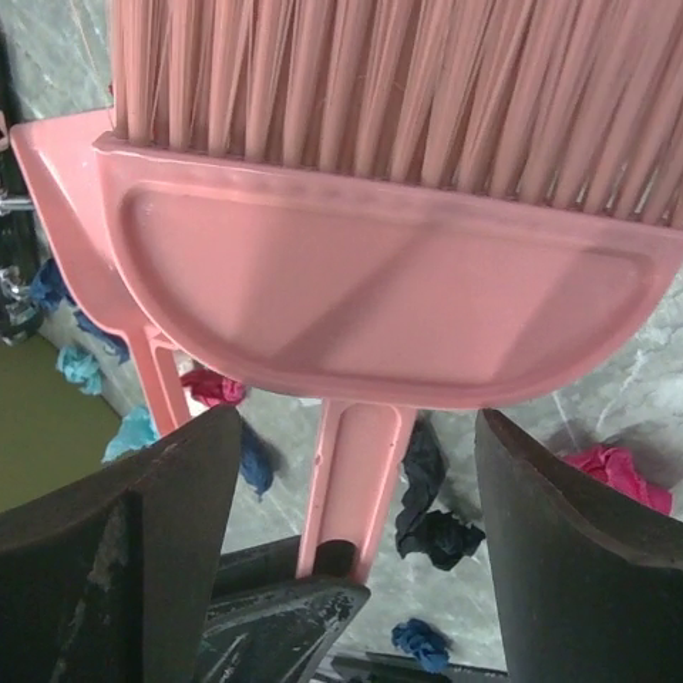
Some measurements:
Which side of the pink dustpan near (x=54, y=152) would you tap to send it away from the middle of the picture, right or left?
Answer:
Right.
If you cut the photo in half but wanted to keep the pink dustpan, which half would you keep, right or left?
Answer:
Left.
